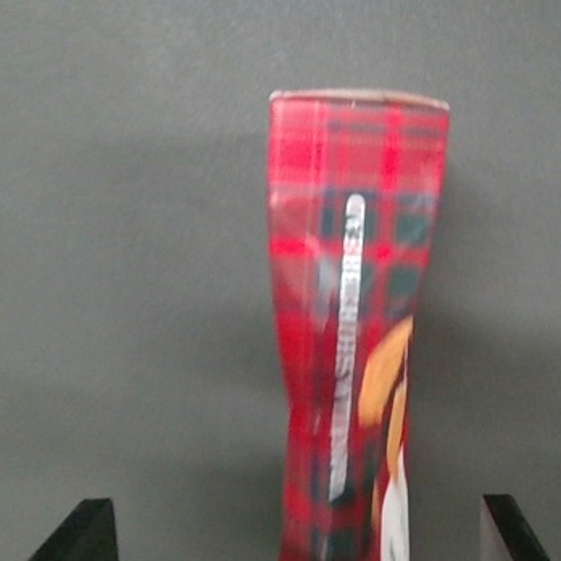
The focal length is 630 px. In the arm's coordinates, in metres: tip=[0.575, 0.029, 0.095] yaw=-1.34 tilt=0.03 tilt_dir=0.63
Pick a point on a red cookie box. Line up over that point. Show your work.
Red cookie box: at (352, 324)
Going straight down, the gripper lands at: (293, 500)
Offset right in the image: about 0.015 m
Offset up in the image: about 0.048 m
Image right, in the arm's axes = (cos(yaw), sin(yaw)) = (cos(-1.34), sin(-1.34)) = (0.229, -0.973)
Image up, in the arm's axes = (-sin(yaw), cos(yaw)) = (0.973, 0.229)
Move = offset right * image right + offset up * image up = 0.015 * (0.229, -0.973) + 0.048 * (0.973, 0.229) = (0.050, -0.004) m
Target = tip + move = (0.575, 0.029) + (0.050, -0.004) = (0.625, 0.025) m
Length of the move = sqrt(0.050^2 + (-0.004)^2) = 0.050 m
Lined up to begin with (within 0.02 m)? 0.050 >= 0.02, so no
